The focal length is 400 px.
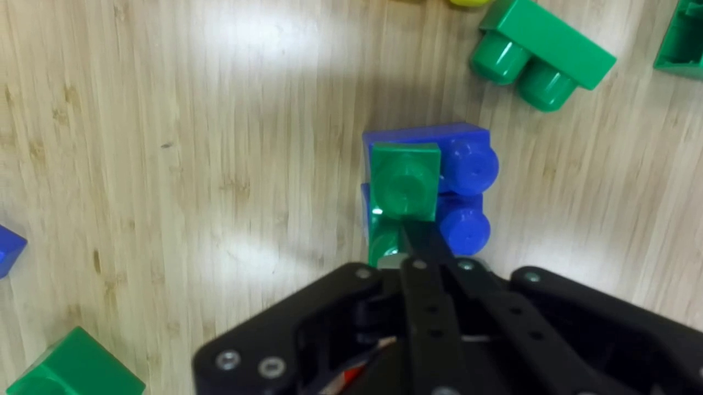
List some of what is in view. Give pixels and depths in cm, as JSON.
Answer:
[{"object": "green block", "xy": [406, 184], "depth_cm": 16.4}, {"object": "square blue block", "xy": [467, 163], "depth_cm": 18.1}]

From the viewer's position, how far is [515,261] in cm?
27.2

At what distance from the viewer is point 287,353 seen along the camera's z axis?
88 mm

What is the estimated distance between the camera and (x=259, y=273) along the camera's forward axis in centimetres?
26.5

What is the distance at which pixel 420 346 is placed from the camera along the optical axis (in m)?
0.083

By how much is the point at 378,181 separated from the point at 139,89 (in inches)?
6.10

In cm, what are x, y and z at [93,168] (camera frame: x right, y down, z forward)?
(-15.3, -1.8, 23.9)

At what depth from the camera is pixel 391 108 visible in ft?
0.783

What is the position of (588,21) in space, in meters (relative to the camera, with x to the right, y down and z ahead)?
(0.135, -0.102, 0.230)

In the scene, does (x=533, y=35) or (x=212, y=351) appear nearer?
(x=212, y=351)

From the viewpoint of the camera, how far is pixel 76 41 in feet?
0.718

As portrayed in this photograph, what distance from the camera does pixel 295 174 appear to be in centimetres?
24.7

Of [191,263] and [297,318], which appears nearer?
[297,318]

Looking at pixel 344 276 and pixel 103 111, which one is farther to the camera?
pixel 103 111

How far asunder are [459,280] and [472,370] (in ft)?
0.120

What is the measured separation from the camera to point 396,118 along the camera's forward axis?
24.0 centimetres

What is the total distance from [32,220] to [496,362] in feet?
0.909

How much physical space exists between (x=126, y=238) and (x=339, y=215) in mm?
134
